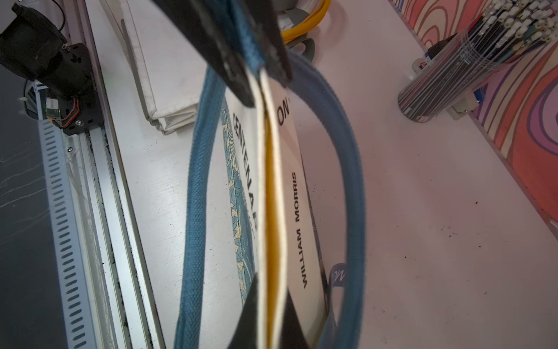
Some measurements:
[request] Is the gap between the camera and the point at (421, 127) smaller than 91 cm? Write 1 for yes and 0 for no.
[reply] 1
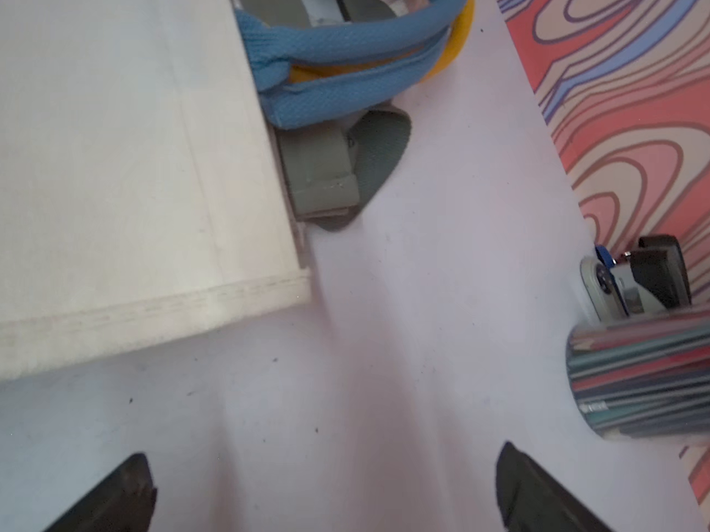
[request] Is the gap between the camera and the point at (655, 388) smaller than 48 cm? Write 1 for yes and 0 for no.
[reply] 1
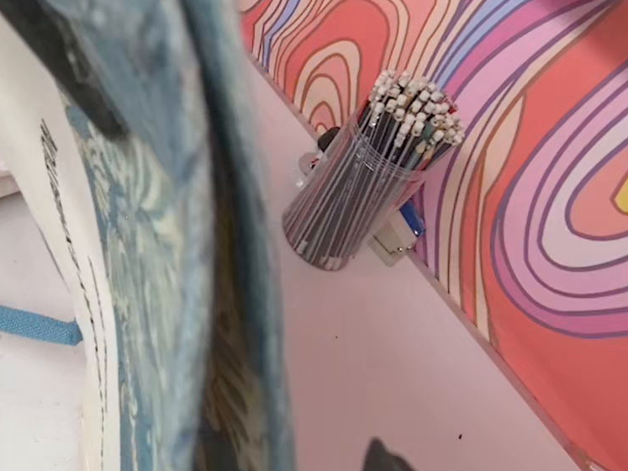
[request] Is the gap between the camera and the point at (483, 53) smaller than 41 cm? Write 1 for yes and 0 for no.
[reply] 0
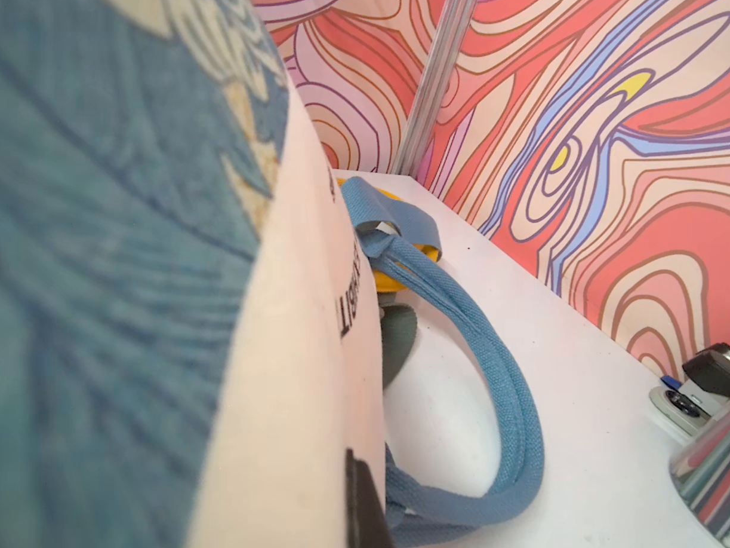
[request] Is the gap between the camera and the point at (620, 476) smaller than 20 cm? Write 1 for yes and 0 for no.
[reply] 0
